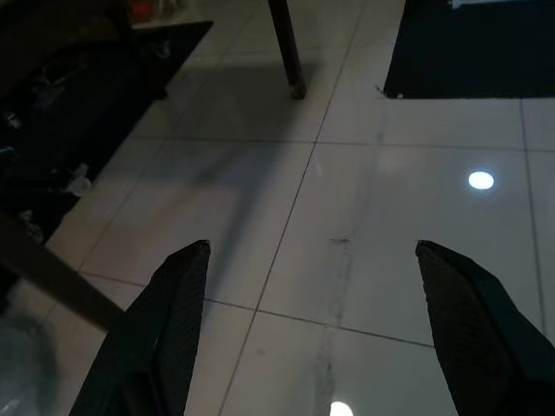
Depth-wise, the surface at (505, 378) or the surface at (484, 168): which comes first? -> That's the surface at (505, 378).
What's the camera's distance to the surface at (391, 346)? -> It's 720 millimetres away.
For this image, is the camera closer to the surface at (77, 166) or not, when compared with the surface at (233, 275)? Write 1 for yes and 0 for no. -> 0
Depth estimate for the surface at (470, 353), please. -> It's 81 millimetres away.
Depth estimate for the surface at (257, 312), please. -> Roughly 833 millimetres.
